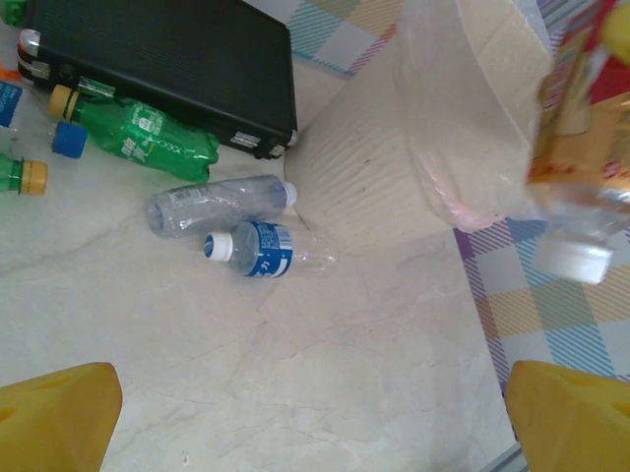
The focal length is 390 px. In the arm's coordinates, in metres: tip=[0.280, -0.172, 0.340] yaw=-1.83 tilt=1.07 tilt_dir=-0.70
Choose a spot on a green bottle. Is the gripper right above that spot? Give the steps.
Green bottle: pixel (128, 128)
Spot straight below the gripper: (73, 417)
Offset right in the image ≈ -0.023 m (measured in the arm's xy plane; from this camera angle, the point appears right of the landing spot)
Offset up in the image ≈ 0.253 m
Image right, in the arm's axes = (cos(yaw), sin(yaw)) = (cos(-1.83), sin(-1.83)) = (-0.256, -0.967)
Image up, in the arm's axes = (-sin(yaw), cos(yaw)) = (0.967, -0.256)
Move = offset right × image right + offset up × image up = -0.023 × (-0.256, -0.967) + 0.253 × (0.967, -0.256) = (0.251, -0.043) m
Target = tip + move = (0.280, -0.172) + (0.251, -0.043) = (0.531, -0.215) m
Distance to move = √(0.251² + (-0.043)²) = 0.255 m
Lined up (within 0.02 m)? 0.255 ≥ 0.02, so no
